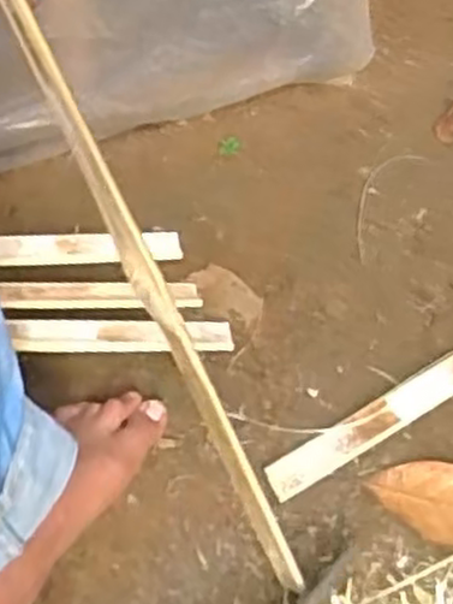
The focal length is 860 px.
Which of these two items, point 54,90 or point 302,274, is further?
point 302,274

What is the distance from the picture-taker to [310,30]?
2.659ft

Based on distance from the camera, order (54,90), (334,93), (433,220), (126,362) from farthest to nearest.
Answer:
(334,93) > (433,220) > (126,362) > (54,90)

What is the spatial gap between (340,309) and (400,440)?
4.94 inches

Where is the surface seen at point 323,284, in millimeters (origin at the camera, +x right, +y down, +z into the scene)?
(85, -16, 753)

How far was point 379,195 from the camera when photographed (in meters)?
0.81

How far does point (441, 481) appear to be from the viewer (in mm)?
646

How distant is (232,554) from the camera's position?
0.63 metres

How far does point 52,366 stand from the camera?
2.342 feet

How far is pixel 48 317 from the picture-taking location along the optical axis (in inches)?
27.55

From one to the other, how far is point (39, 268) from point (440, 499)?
36.5 cm

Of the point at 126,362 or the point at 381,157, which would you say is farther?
the point at 381,157

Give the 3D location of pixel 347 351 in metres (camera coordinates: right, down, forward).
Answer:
(0.101, 0.040, 0.714)

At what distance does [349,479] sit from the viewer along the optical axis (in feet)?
2.17

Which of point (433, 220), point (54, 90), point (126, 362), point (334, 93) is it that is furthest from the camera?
point (334, 93)

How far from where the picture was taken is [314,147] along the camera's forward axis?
838mm

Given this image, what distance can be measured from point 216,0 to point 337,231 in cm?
23.5

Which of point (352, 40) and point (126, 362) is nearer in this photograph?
point (126, 362)

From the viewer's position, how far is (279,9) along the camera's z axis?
767 millimetres

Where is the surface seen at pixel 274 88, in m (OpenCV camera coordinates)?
(0.049, -0.220, 0.866)

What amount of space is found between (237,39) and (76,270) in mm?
259

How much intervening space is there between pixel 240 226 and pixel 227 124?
0.13m

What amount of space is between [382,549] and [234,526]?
0.11 metres
